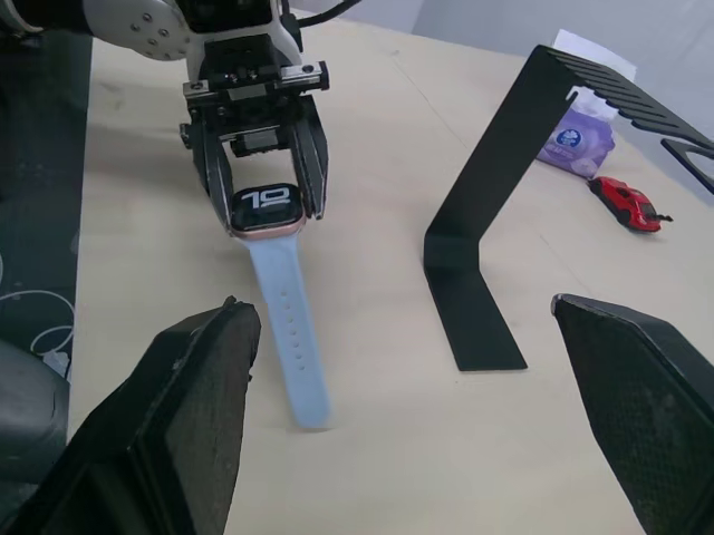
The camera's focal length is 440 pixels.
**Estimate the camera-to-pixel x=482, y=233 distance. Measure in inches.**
Approximately 14.1 in

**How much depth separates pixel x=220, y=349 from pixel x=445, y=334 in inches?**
Approximately 9.1 in

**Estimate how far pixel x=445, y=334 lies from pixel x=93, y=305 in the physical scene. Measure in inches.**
Approximately 8.6 in

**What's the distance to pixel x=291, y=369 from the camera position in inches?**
Approximately 8.4 in

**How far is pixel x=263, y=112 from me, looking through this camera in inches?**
Approximately 9.7 in

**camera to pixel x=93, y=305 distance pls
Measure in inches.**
Approximately 9.4 in

